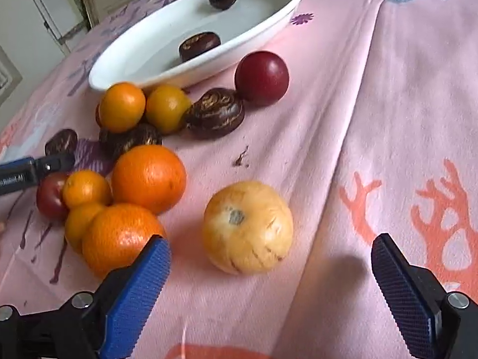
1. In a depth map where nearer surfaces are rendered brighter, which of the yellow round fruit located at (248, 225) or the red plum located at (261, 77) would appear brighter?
the yellow round fruit
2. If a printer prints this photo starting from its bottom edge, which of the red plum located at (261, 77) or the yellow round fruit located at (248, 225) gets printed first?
the yellow round fruit
